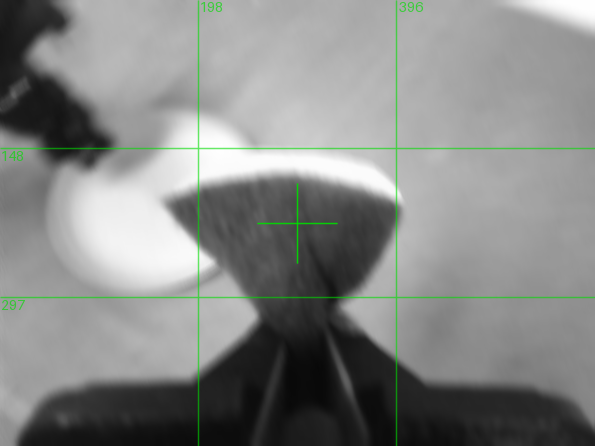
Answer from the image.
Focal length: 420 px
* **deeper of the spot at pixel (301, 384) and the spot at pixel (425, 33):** The spot at pixel (425, 33).
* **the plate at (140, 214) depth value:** 44.3cm.
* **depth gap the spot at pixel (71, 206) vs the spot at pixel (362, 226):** 32.6cm.
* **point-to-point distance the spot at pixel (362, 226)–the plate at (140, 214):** 39.3cm.
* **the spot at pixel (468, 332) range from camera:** 39.6cm.
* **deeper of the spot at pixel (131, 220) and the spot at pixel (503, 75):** The spot at pixel (503, 75).
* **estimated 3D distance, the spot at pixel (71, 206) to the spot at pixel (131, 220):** 5.7cm.
